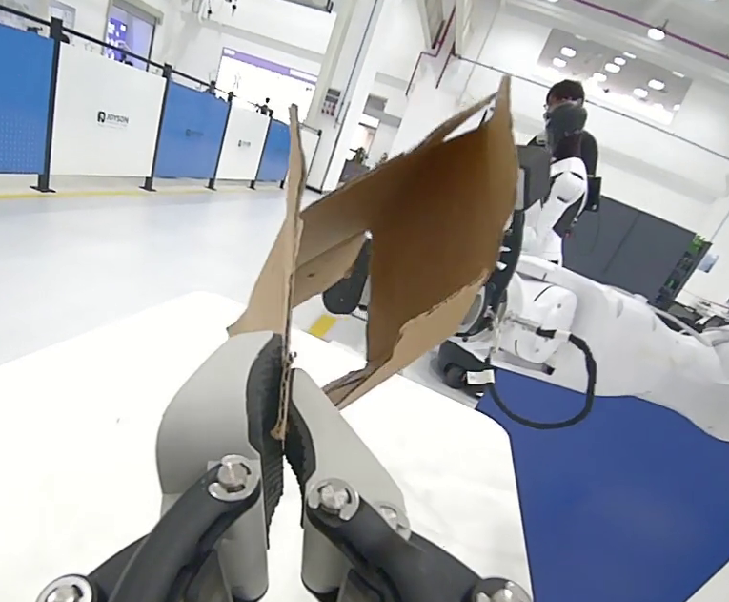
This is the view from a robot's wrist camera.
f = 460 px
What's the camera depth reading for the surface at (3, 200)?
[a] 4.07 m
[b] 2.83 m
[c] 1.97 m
b
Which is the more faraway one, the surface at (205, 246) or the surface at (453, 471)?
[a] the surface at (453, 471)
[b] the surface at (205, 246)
b
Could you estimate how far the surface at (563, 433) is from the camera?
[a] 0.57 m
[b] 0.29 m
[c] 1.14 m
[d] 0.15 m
c
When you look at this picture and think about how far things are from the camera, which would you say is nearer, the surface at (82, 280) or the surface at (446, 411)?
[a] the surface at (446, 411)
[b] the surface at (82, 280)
a
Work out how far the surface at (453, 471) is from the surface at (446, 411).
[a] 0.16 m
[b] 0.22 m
a
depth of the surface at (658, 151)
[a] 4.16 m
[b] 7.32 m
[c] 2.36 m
b
